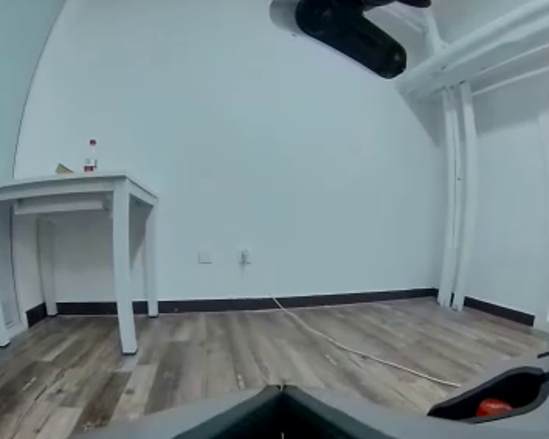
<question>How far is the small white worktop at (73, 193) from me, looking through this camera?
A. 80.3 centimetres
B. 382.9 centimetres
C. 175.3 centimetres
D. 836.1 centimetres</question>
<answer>A. 80.3 centimetres</answer>
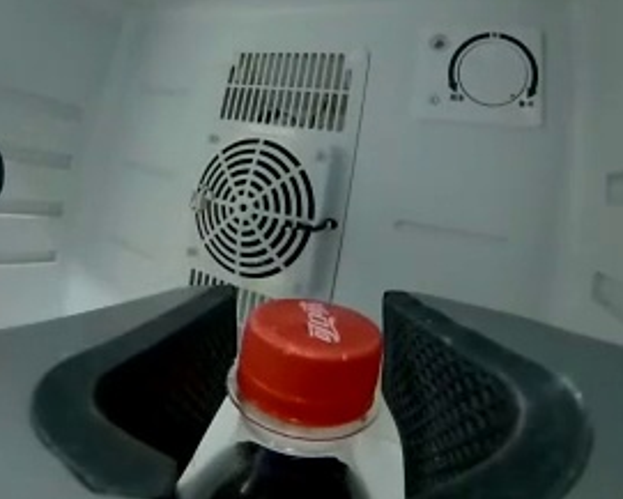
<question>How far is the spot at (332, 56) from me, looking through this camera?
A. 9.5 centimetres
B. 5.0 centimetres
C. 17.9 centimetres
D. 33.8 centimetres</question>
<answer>C. 17.9 centimetres</answer>
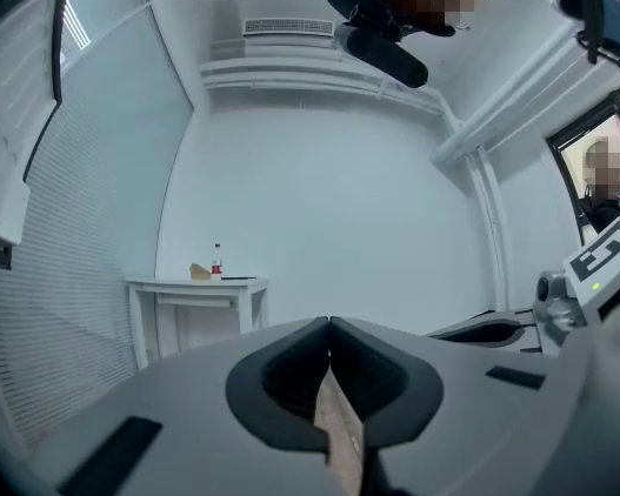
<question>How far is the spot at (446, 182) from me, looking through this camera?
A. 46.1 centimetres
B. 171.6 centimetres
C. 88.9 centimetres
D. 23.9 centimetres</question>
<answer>B. 171.6 centimetres</answer>
